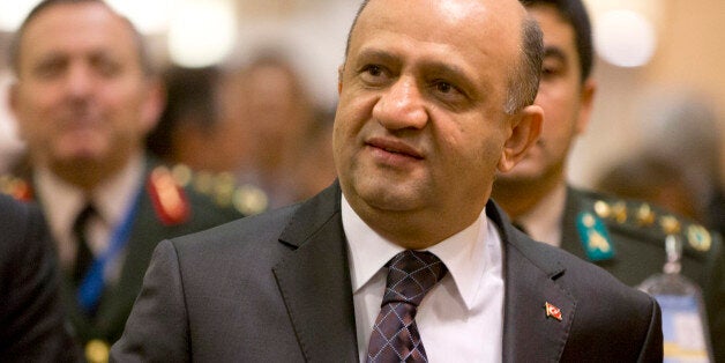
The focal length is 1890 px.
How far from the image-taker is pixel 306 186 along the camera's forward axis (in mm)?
7829

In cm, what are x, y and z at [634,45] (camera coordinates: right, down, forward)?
(195, -98, 1362)

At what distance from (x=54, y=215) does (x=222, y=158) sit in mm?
2552

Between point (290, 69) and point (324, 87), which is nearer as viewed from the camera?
point (290, 69)

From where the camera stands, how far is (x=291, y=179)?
8182 millimetres

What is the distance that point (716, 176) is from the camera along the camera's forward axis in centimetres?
797

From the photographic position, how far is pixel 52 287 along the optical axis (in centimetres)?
435

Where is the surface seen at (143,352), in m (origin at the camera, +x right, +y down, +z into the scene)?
(-0.37, 0.29, 3.25)

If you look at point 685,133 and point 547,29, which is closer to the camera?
point 547,29

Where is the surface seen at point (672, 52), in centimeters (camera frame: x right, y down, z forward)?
(203, -84, 1243)

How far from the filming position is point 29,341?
4.14 meters

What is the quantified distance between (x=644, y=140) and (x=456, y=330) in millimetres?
5029

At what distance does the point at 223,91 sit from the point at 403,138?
4993mm

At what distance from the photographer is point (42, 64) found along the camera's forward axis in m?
5.61

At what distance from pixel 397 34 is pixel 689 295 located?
1.58 m

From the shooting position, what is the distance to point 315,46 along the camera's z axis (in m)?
11.9

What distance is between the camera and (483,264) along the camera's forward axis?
3791 mm

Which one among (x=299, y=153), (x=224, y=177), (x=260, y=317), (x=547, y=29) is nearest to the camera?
(x=260, y=317)

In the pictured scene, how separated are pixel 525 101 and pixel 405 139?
0.49 m

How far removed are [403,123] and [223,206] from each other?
2.70 meters

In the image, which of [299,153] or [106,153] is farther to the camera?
[299,153]

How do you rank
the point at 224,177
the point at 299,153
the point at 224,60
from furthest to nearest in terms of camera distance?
the point at 224,60
the point at 299,153
the point at 224,177

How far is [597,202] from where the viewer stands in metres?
5.55
